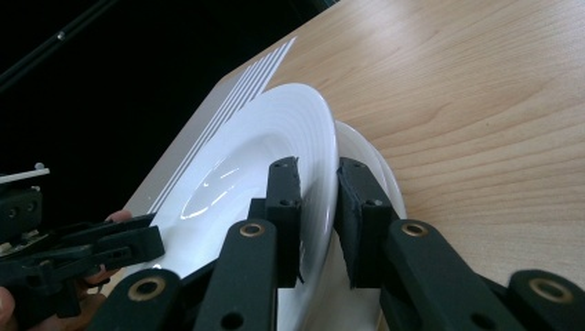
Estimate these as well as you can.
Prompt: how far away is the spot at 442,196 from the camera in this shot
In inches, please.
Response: 5.9 in.

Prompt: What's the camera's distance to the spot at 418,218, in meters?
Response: 0.152 m.

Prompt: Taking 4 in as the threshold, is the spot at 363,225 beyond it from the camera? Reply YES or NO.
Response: NO.

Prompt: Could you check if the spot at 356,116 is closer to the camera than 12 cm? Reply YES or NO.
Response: NO.

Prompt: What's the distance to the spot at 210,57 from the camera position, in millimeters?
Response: 1440 mm.

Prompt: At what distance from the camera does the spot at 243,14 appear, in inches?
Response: 58.7 in.

